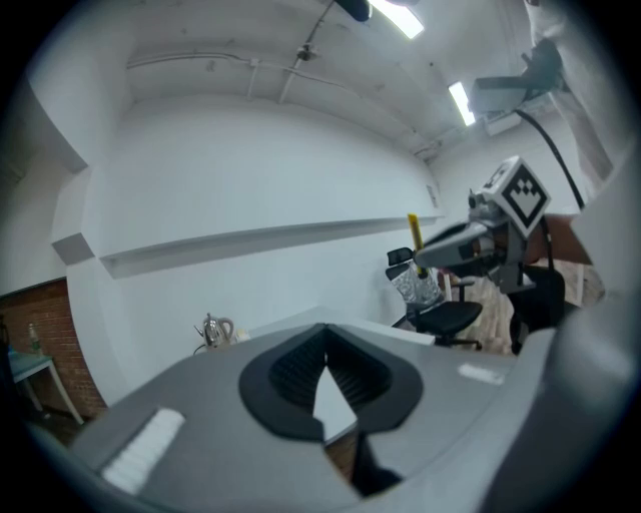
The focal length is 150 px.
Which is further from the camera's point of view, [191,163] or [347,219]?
[347,219]

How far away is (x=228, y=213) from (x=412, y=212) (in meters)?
2.195

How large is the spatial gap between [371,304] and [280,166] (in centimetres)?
149.1

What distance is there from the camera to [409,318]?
3.609 feet

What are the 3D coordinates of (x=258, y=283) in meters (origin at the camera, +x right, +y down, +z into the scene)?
(-0.427, 0.191, 0.997)

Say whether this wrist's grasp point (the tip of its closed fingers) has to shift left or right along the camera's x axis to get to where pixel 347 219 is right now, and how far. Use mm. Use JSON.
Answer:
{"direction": "right", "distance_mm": 220}

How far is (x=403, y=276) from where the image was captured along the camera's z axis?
1305 millimetres

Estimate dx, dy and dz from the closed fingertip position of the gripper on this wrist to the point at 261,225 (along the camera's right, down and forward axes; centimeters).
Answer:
(-38.5, -24.4, 81.7)

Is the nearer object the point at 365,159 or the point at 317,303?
the point at 317,303

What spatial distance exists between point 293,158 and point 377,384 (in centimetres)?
137.9

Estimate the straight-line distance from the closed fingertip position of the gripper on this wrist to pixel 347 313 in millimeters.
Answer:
1308

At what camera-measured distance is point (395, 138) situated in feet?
6.672

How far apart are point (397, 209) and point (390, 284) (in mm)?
914

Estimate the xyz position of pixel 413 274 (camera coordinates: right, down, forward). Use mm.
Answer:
(874, 175, 1299)

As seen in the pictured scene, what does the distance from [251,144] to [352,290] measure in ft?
4.866

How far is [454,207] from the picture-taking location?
107.37 inches

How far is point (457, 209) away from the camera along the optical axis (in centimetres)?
268.0

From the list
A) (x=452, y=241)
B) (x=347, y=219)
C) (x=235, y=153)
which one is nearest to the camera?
(x=452, y=241)

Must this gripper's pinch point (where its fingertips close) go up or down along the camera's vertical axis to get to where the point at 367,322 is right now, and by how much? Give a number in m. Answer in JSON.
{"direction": "down", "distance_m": 0.293}

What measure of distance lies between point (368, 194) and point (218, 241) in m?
1.418

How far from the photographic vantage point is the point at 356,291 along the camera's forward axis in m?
1.386

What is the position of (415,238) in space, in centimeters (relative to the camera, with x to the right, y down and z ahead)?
(12.8, -2.3, 18.6)

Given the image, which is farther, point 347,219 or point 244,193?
point 347,219

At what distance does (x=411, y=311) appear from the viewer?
3.632 ft

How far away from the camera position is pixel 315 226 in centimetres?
123.7

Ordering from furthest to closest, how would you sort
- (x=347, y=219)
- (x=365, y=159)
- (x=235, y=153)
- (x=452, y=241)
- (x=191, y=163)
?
(x=365, y=159), (x=347, y=219), (x=235, y=153), (x=191, y=163), (x=452, y=241)

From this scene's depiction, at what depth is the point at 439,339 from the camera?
0.825m
